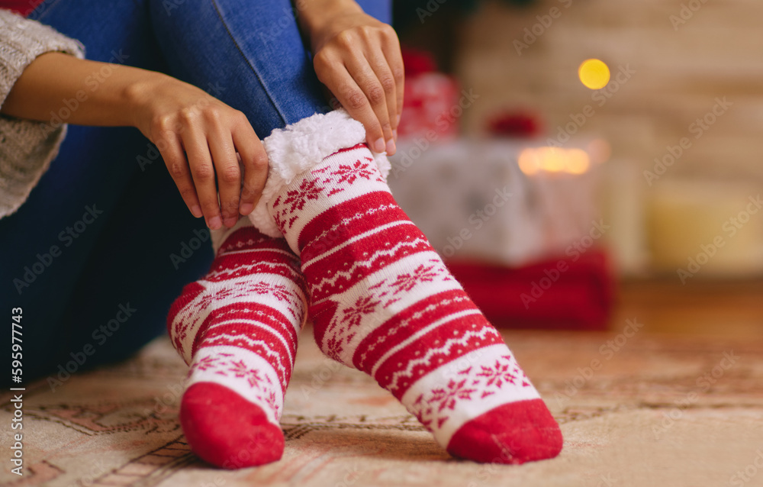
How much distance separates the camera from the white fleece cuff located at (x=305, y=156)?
about 30.8 inches
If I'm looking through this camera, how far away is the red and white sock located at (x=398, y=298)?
about 30.2 inches
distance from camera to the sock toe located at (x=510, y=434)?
about 28.2 inches
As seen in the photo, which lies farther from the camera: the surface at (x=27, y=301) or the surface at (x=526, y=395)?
the surface at (x=27, y=301)
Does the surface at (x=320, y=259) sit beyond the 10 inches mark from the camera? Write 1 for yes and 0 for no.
1
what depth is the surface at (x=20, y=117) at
about 34.2 inches
